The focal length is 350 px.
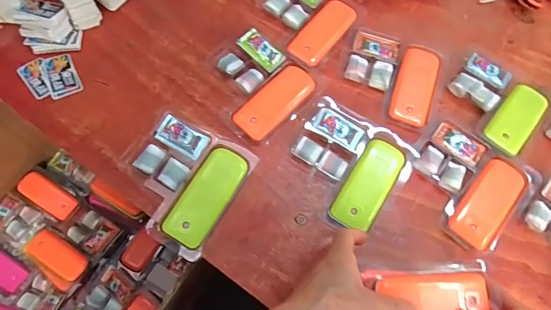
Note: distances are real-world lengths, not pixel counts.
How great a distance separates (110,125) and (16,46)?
0.171m

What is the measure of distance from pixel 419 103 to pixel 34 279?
68.2 centimetres

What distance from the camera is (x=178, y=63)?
44.0cm

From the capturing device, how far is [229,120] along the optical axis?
1.324ft

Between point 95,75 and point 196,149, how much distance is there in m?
0.160

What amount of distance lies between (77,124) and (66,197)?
306 millimetres

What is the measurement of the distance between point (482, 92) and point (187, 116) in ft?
1.178

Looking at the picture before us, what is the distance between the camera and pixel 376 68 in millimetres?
443

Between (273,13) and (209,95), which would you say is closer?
(209,95)

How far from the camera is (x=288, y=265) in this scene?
357mm

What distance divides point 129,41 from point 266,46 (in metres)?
0.173

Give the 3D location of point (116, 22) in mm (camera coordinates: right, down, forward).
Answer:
(-206, -172, 457)

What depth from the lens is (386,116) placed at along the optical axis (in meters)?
0.424

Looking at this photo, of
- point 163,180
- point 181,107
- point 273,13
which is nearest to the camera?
point 163,180

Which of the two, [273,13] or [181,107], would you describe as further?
[273,13]

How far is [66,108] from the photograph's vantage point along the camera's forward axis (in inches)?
15.97

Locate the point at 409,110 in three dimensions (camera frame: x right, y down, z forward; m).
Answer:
(0.161, -0.053, 0.423)

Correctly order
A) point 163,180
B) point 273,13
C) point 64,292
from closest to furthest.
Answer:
point 163,180 → point 273,13 → point 64,292

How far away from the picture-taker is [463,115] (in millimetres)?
430

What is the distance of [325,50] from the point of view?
1.461ft

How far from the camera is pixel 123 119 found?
1.333 ft

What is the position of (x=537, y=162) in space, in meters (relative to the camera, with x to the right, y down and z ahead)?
(0.308, 0.009, 0.415)

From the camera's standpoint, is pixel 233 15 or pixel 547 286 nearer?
pixel 547 286
